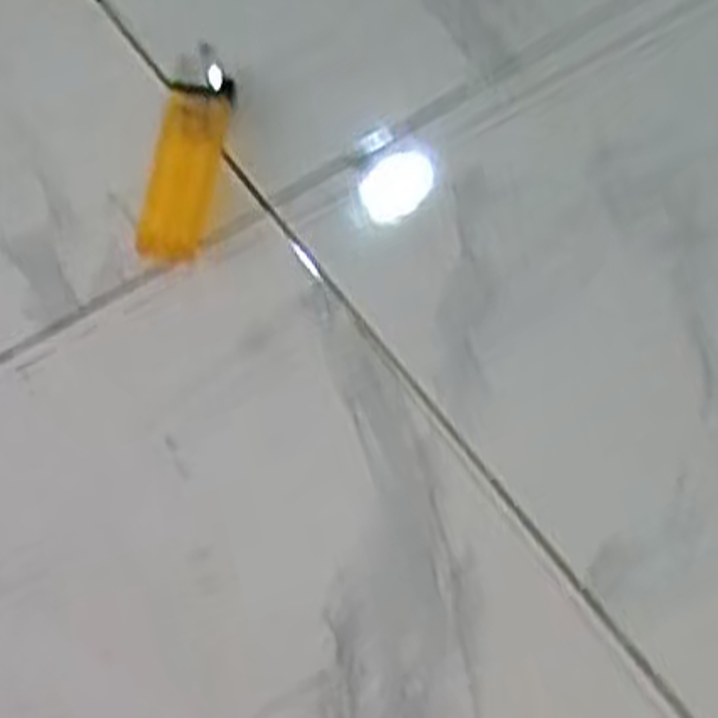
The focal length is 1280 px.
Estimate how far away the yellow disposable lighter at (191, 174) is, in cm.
44.8
